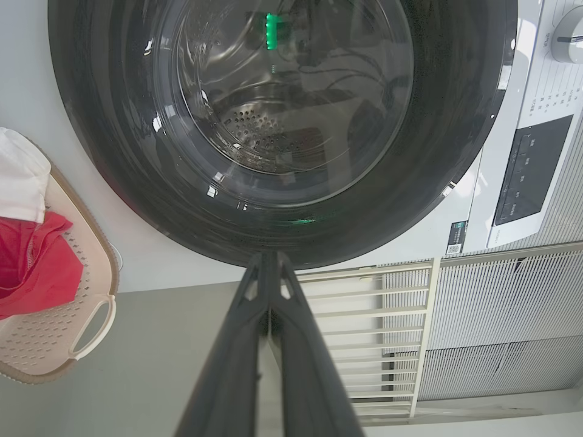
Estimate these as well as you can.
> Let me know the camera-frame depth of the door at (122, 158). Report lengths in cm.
about 37.9 centimeters
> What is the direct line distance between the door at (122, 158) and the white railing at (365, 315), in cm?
about 201.6 centimeters
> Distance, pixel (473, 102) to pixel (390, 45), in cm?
about 11.3 centimeters
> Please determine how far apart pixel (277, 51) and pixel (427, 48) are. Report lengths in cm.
about 17.5 centimeters
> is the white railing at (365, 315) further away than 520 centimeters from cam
no
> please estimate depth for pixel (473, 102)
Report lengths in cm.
about 34.2 centimeters
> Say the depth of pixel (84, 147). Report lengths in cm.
about 36.7 centimeters
